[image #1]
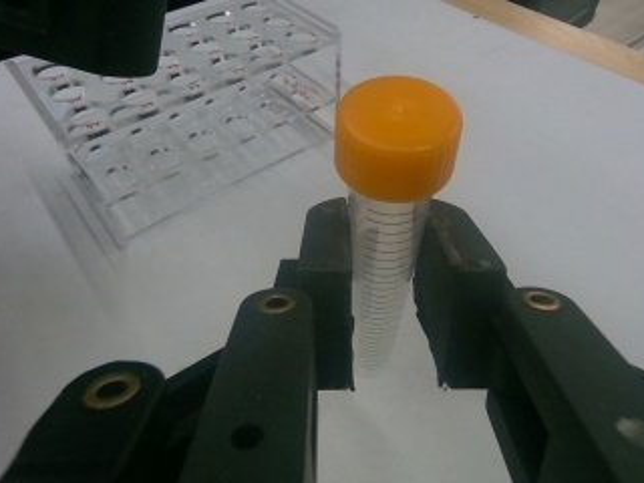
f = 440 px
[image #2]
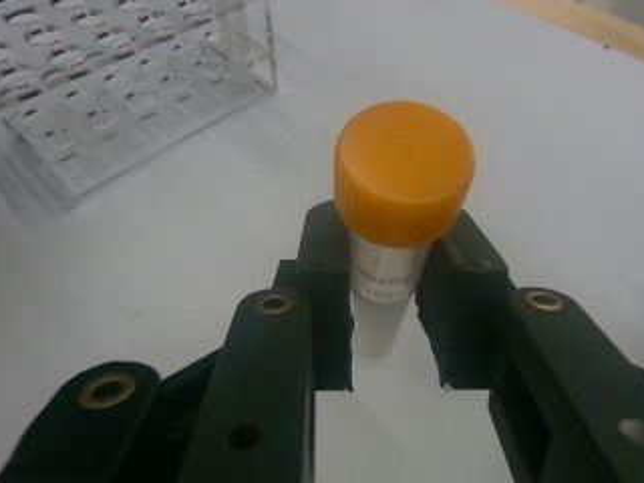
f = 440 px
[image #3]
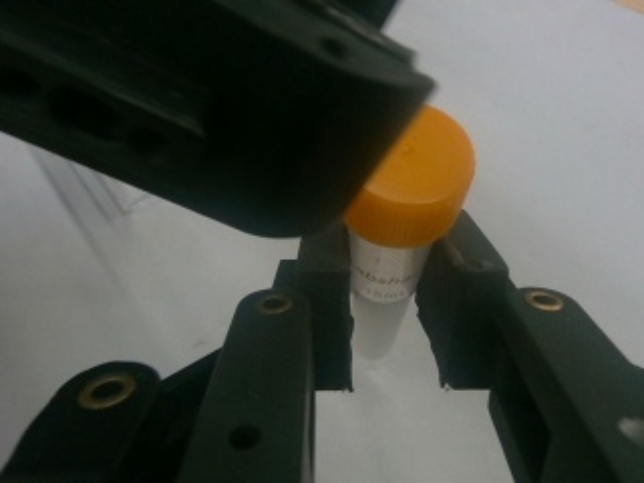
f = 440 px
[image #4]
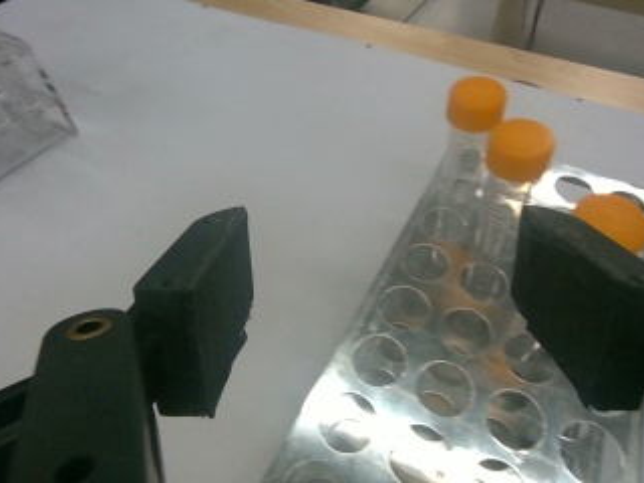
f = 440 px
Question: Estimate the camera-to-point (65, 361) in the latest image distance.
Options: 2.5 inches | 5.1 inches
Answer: 2.5 inches

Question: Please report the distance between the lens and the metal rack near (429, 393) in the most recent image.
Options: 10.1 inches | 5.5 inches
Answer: 5.5 inches

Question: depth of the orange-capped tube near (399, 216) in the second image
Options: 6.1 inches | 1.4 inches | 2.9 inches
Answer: 2.9 inches

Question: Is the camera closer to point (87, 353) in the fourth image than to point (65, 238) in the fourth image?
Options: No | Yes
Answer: Yes

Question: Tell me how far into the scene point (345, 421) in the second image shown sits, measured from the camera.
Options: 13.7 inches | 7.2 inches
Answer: 7.2 inches

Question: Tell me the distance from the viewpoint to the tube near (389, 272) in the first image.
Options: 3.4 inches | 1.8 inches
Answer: 3.4 inches

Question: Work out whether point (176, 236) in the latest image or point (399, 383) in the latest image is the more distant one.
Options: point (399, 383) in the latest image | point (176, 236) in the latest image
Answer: point (176, 236) in the latest image

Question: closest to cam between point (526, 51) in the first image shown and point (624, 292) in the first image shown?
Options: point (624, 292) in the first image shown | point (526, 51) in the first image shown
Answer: point (624, 292) in the first image shown

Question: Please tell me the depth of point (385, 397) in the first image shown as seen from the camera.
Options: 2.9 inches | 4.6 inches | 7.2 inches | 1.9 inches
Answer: 7.2 inches

